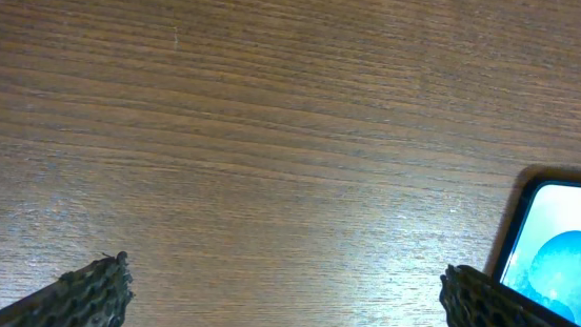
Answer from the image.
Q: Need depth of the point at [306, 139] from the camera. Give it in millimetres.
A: 172 millimetres
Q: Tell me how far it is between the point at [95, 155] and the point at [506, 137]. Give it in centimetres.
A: 21.4 centimetres
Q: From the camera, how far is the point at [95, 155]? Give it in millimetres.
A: 161 millimetres
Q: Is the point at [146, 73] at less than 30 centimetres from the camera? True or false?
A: true
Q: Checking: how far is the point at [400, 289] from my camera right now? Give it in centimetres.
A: 20.7 centimetres
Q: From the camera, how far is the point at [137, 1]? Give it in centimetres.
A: 14.5 centimetres
